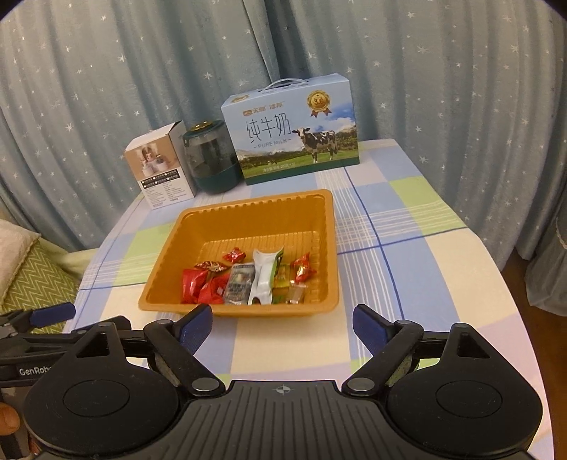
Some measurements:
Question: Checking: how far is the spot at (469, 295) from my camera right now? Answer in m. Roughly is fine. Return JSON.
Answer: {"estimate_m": 0.29}

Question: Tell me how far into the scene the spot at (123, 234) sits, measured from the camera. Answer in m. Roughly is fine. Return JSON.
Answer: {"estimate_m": 0.60}

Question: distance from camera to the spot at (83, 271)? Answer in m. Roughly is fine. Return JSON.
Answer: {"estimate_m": 0.97}

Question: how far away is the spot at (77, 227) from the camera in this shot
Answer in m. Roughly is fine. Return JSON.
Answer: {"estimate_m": 0.99}

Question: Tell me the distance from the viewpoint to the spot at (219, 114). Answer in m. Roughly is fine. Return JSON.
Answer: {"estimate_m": 0.75}

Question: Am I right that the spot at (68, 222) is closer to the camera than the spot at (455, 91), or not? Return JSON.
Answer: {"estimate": false}

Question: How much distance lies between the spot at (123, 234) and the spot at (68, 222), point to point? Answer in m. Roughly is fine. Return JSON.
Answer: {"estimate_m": 0.71}

